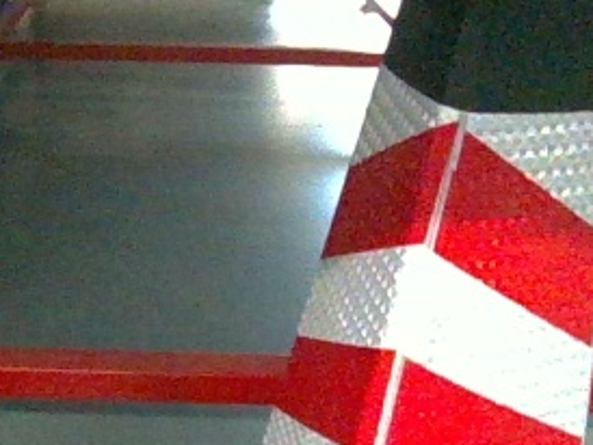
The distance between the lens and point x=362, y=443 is 511 mm.
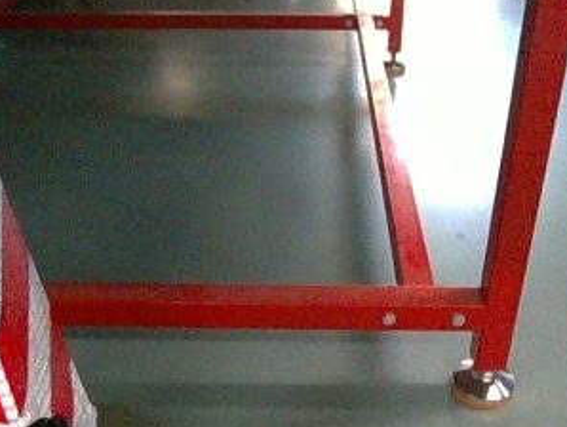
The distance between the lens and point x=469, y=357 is 976 mm.
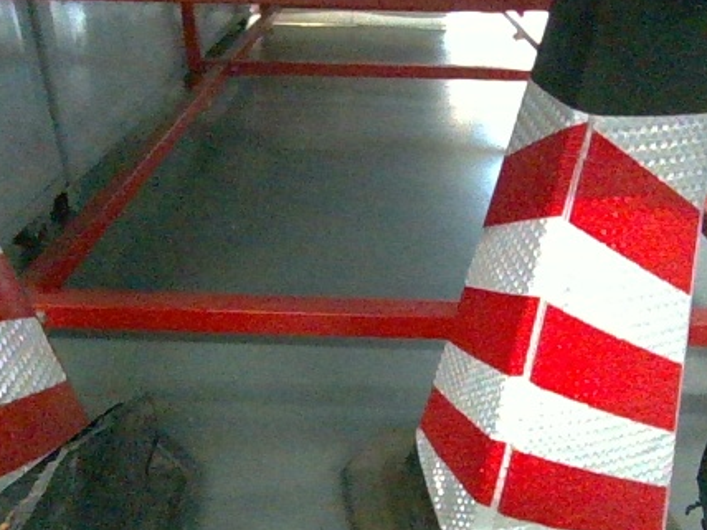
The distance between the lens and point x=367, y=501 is 745 mm.
